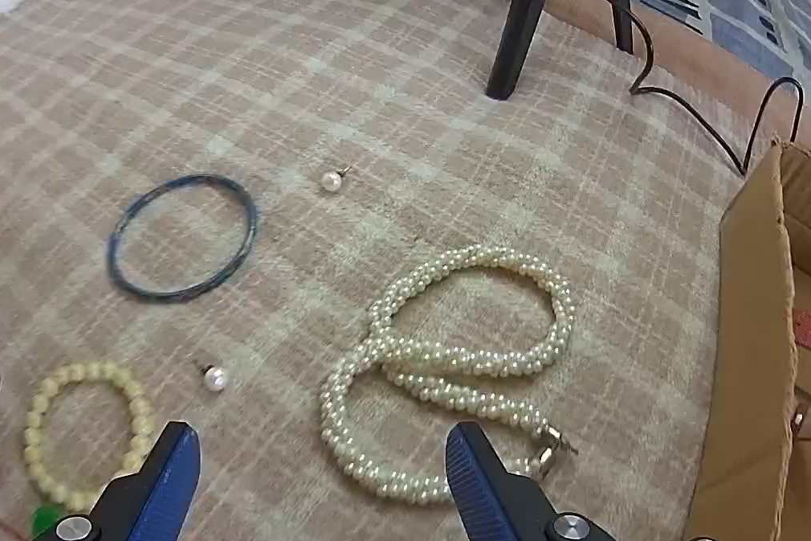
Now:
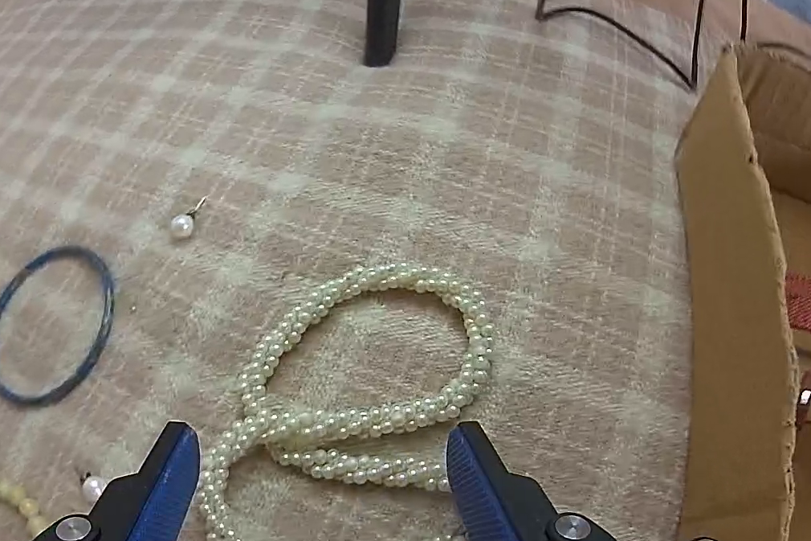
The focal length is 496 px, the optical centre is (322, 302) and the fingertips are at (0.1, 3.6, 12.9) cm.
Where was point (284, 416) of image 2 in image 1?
[409, 342]
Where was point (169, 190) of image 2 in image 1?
[318, 151]
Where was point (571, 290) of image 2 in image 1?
[631, 300]
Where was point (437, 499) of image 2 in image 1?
[515, 435]
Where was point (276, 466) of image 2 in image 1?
[389, 385]
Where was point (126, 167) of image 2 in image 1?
[278, 124]
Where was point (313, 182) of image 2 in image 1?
[444, 174]
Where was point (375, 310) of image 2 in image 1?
[484, 281]
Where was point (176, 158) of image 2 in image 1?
[325, 128]
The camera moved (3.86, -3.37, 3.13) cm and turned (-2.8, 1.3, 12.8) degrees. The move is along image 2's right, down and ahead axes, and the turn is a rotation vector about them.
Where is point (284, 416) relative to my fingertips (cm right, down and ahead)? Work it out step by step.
Same point in image 1: (409, 342)
Lens distortion: small
Without the rotation = (409, 342) rotated by (2.8, -1.3, -12.8) degrees = (401, 299)
Parallax in x = 401 - 284 = 117 px
Pixels from centre = 401 - 322 = 79 px
Depth = (focal length * move right - pixels from centre * move ahead) / parallax = (496 * 3.86 - 79 * 3.13) / 117 = (1914.56 - 247.27) / 117 = 1667.29 / 117 = 14.3 cm
Right of the camera = (x - centre x) * depth / focal length = (284 - 322) * 14.3 / 496 = -1.1 cm
Down from the camera = (y - centre y) * depth / focal length = (416 - 302) * 14.3 / 496 = 3.3 cm
Offset = (right, down, depth) - fingertips = (-1.1, 3.3, 14.3) - (0.1, 3.6, 12.9) = (-1.2, -0.3, 1.4) cm
Would closing now pinch that exact spot? maybe
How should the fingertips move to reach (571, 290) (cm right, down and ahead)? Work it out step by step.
Same point in image 1: (631, 300)
Lens distortion: too large to triangulate
Depth by eye ≈ 14.7 cm
Right of the camera ≈ 8.1 cm
Down from the camera ≈ -0.4 cm
Offset = (right, down, depth) - fingertips = (8.1, -0.4, 14.7) - (0.1, 3.6, 12.9) = (8.0, -4.0, 1.8) cm
Would closing now pinch that exact spot? no
